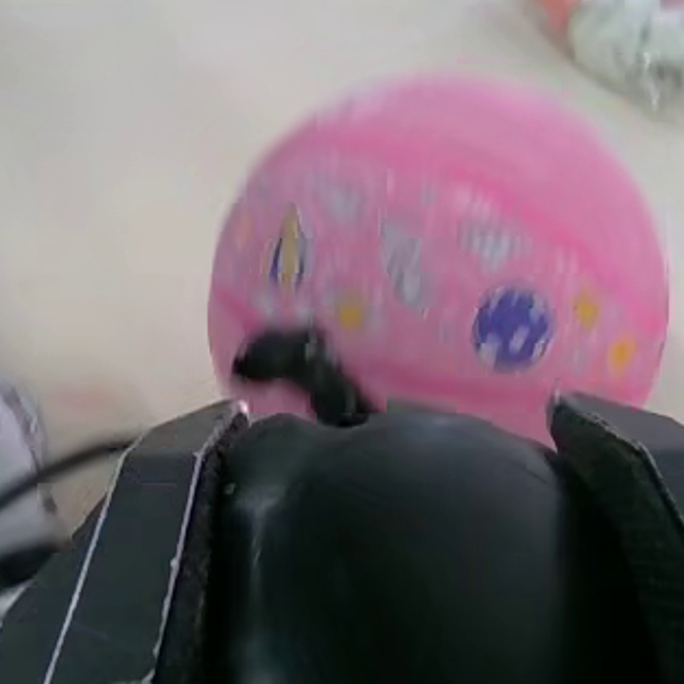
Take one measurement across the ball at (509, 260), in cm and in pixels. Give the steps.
True span ≈ 16.2 cm
Endpoints: (221, 233), (667, 276)
Span in pixels = √((667 − 221)² + (276 − 233)²) = 448 px
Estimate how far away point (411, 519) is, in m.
0.072
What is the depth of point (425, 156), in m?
0.278
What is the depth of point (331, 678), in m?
0.065
